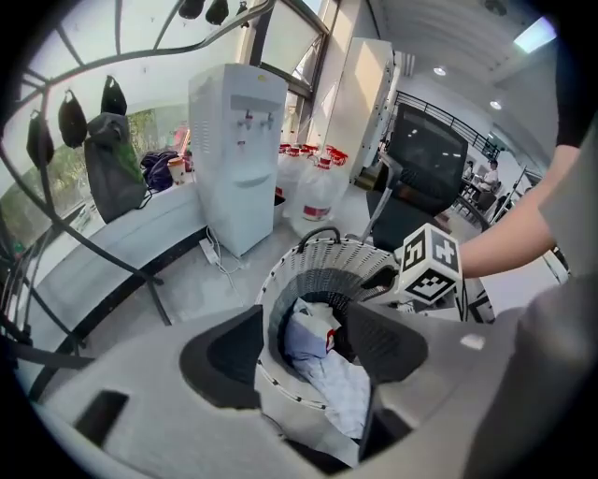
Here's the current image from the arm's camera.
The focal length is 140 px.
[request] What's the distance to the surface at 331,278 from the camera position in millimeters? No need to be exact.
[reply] Approx. 529 millimeters.
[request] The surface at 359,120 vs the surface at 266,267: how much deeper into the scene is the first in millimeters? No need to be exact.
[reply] Approx. 394 millimeters.
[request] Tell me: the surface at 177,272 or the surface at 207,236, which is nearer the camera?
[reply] The surface at 177,272.
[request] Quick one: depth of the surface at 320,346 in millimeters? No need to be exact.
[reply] Approx. 417 millimeters.
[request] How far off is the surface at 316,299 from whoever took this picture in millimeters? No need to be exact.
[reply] Approx. 592 millimeters.
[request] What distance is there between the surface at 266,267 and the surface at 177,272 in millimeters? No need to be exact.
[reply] Approx. 504 millimeters.
